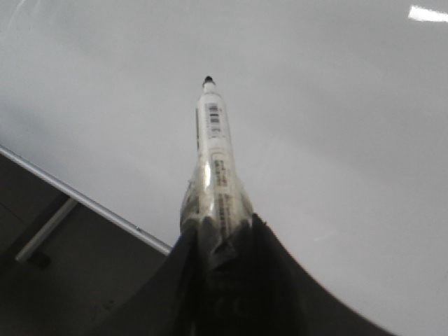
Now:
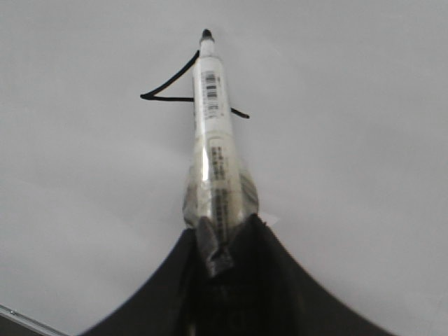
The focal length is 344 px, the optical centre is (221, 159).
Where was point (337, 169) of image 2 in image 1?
[408, 114]
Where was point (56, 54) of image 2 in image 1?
[228, 34]
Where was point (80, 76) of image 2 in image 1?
[241, 48]
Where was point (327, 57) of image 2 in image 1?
[409, 38]
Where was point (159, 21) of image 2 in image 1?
[302, 14]
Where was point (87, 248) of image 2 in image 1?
hidden
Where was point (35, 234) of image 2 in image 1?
[176, 162]
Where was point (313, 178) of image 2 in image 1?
[390, 121]
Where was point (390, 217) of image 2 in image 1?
[443, 150]
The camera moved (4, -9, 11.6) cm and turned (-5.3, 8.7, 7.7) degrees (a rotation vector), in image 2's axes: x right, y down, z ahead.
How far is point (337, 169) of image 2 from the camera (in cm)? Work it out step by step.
Match in image 1: (408, 114)
Lens distortion: small
Without the rotation = (408, 114) rotated by (5.3, -8.7, -7.7) degrees = (339, 65)
Shift in y = 65 - 169 = -104 px
Pixels from centre = 65 - 159 = -94 px
Depth = (focal length × move down - pixels from centre × move ahead) / shift = (344 × (-9) - (-94) × 11.6) / (-104) = (-3096 - (-1090.4)) / (-104) = -2005.6 / (-104) = 19.3 cm
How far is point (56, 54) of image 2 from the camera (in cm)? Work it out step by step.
Match in image 1: (228, 34)
Lens distortion: small
Without the rotation = (228, 34) rotated by (5.3, -8.7, -7.7) degrees = (155, -1)
Shift in x = 155 - 56 = 99 px
Pixels from centre = 155 - 221 = -66 px
Depth = (focal length × move right - pixels from centre × move ahead) / shift = (344 × 4 - (-66) × 11.6) / 99 = (1376 - (-765.6)) / 99 = 2141.6 / 99 = 21.6 cm
